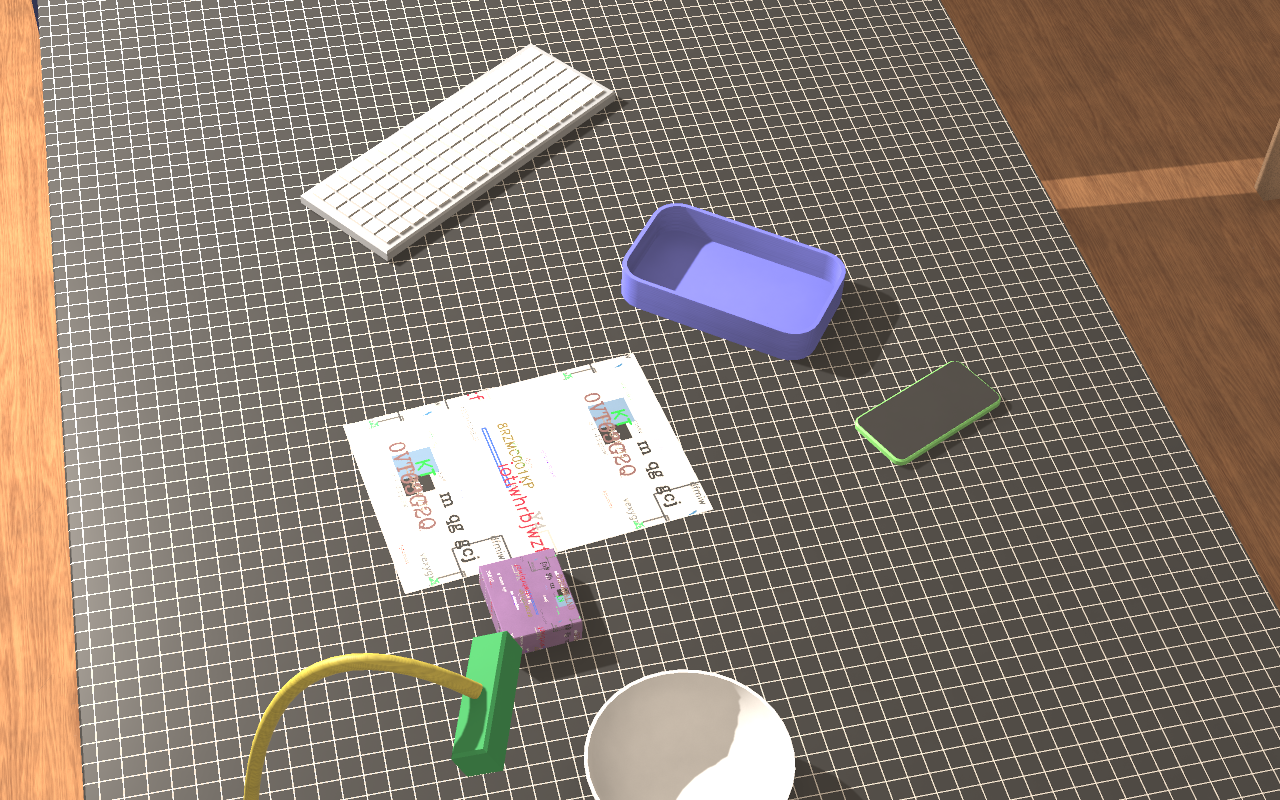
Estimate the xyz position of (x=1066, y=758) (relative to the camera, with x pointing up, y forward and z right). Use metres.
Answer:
(-0.303, 1.651, 0.361)

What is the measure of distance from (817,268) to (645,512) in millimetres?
363

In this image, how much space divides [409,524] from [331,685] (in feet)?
0.604

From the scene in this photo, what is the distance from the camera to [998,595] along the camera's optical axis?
5.782ft

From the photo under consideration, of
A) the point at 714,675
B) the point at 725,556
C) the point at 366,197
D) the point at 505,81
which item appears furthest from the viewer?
the point at 505,81

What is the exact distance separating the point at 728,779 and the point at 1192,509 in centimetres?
54.2

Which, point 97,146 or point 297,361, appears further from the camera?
point 97,146

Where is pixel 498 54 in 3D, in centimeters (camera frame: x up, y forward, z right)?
(39.9, 225.1, -16.3)

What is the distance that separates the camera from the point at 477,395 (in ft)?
6.222

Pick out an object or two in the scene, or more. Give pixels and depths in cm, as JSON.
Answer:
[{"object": "tray", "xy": [733, 281], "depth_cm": 201.3}, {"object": "keyboard", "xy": [457, 151], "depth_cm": 211.1}]

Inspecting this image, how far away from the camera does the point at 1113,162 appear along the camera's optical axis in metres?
3.093

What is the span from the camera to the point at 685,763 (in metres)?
1.627

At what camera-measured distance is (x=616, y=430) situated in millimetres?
1874

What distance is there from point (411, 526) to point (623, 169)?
0.536 metres

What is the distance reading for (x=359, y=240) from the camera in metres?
2.028

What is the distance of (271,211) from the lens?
205.8cm

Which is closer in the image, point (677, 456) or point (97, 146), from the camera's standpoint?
point (677, 456)

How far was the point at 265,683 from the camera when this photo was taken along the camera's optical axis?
5.466 feet
